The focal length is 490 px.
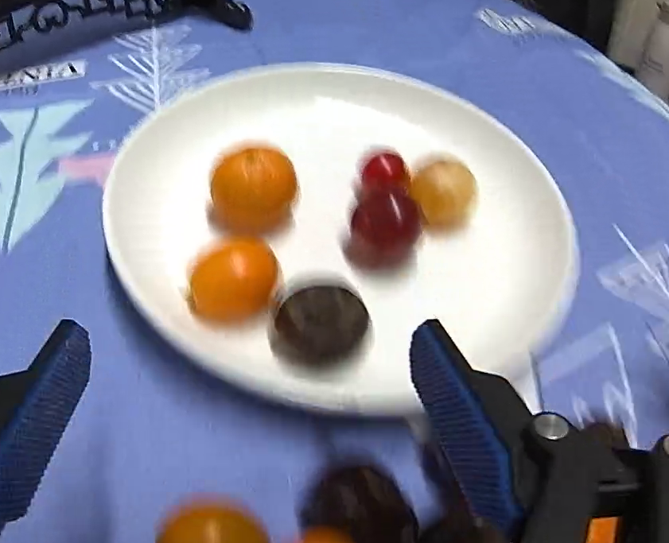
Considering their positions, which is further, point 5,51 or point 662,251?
point 5,51

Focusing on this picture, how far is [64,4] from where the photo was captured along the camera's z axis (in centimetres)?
36.0

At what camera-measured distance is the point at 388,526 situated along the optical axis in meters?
0.15

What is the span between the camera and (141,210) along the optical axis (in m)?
0.24

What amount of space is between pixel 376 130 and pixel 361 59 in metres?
0.14

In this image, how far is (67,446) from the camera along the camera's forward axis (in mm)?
173

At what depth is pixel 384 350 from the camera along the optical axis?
0.722 ft

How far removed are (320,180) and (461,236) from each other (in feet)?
0.30

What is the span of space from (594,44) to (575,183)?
1.41m

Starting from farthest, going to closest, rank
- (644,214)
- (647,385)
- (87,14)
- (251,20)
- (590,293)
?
(251,20) → (87,14) → (644,214) → (590,293) → (647,385)

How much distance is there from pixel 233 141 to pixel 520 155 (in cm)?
18.7

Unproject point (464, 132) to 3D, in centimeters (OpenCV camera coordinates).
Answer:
(9.2, -9.2, 32.0)

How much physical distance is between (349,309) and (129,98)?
0.27 m

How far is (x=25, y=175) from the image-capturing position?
0.908 ft

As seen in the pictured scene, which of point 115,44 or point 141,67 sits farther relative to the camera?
point 115,44

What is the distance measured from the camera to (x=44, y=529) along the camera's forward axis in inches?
5.82

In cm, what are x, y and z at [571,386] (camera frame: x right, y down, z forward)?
(12.1, 6.1, 22.2)

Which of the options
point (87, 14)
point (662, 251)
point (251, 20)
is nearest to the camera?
point (662, 251)

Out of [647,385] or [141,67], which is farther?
[141,67]

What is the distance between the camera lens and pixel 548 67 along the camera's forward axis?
456mm

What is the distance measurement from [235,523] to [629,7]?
5.686 feet

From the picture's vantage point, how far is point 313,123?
1.073 feet

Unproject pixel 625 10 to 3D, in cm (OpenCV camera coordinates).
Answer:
(100.9, -78.7, 123.6)
